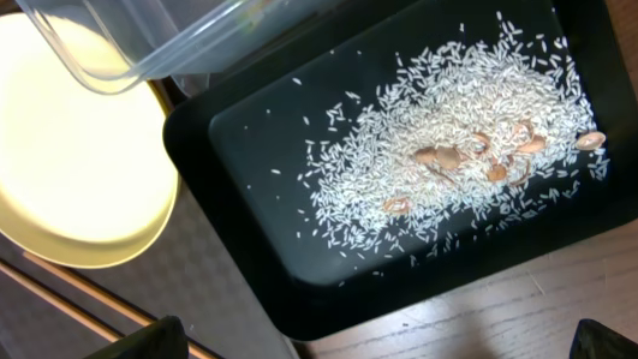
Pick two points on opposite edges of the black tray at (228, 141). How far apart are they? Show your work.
Actual size ≈ 27.1 cm
Opposite edges: (208, 216), (621, 61)
Apparent size = sqrt((621 - 208)^2 + (216 - 61)^2) = 441 px
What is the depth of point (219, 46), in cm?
23.1
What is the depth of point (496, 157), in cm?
26.7
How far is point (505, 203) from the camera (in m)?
0.278
